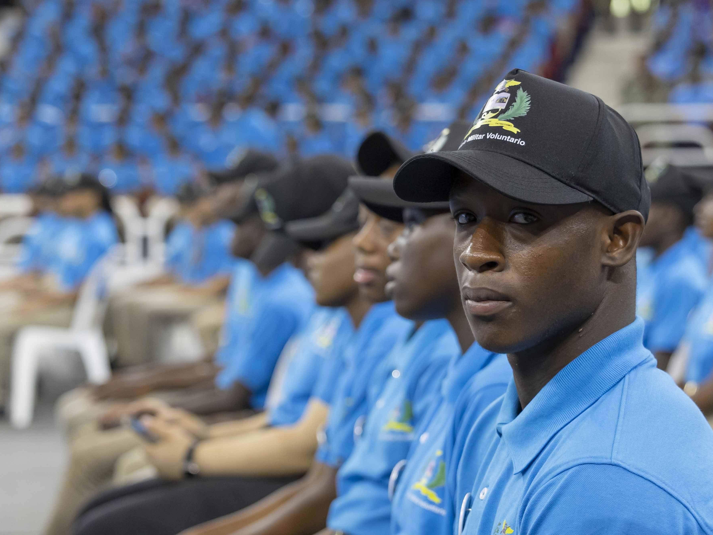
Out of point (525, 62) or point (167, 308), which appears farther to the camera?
point (525, 62)

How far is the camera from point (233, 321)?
12.1 feet

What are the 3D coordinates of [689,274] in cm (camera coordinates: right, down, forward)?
(136, 3, 346)

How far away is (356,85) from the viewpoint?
35.3 feet

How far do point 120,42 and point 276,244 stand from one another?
34.4 ft

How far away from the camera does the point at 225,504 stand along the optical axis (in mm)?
2336

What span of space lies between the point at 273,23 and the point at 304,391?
10932 millimetres

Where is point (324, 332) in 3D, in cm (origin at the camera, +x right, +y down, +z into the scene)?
(-9, 19, 245)

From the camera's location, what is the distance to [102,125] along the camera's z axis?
1075cm

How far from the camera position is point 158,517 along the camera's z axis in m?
2.29

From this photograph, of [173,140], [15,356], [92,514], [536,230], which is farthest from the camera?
[173,140]

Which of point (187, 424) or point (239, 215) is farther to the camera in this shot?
point (239, 215)

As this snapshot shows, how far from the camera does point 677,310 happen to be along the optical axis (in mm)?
3402

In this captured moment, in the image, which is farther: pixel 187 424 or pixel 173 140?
pixel 173 140

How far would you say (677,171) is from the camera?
11.9 feet

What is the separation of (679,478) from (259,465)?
1.71 m

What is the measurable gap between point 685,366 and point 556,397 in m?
2.54

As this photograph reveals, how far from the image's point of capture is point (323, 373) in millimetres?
2310

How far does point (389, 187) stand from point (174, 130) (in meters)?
9.67

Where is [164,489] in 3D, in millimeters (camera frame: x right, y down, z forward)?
(-553, 638, 2422)

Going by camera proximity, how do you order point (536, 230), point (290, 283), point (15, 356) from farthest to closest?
point (15, 356), point (290, 283), point (536, 230)

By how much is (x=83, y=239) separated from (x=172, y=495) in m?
3.58

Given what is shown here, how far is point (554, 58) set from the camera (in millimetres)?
11715
